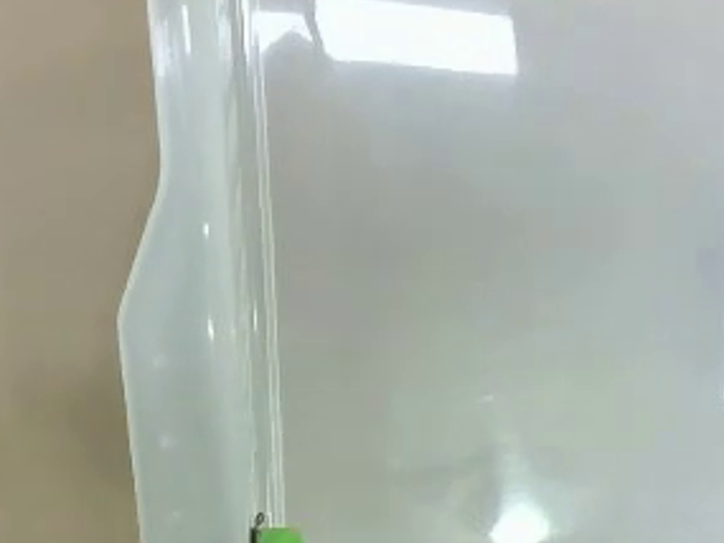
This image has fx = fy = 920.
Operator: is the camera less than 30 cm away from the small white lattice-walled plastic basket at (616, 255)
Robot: Yes.
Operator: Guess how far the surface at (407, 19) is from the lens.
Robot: ~19.3 cm.
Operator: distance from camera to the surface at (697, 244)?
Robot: ~21.7 cm.
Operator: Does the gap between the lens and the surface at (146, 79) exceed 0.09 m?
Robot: Yes.
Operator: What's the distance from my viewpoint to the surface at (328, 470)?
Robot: ~21.9 cm.
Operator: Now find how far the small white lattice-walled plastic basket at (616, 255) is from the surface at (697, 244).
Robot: ~2.2 cm.
